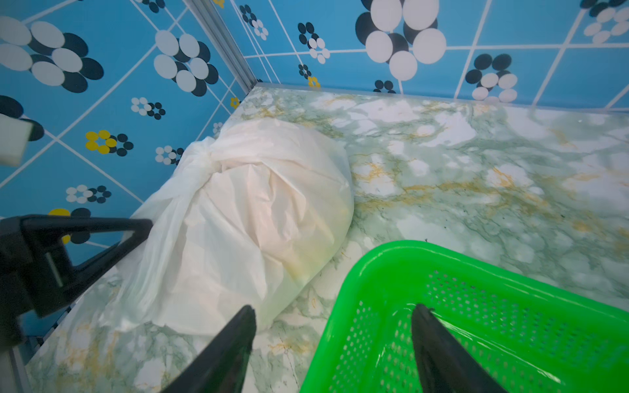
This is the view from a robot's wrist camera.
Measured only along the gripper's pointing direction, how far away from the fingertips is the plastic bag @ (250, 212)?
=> 5.6 inches
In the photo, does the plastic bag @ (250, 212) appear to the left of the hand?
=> yes
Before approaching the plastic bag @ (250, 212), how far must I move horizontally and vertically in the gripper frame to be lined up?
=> 3.4 inches left / 1.6 inches down
